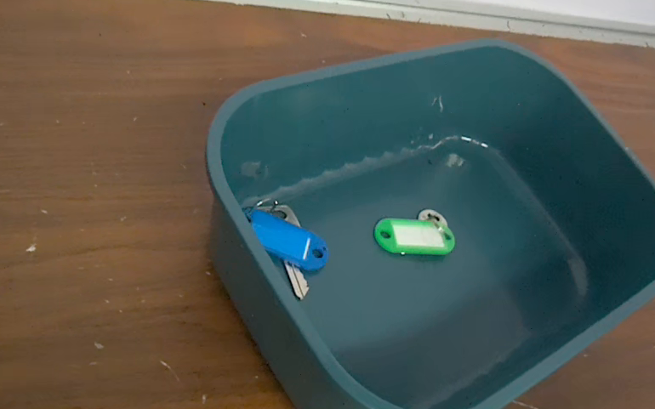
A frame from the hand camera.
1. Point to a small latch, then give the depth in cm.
I'd need a view that shows the small latch, and this one doesn't.
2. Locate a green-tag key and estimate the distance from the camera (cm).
column 412, row 234, 33.0 cm
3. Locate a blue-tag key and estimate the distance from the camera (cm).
column 289, row 242, 29.4 cm
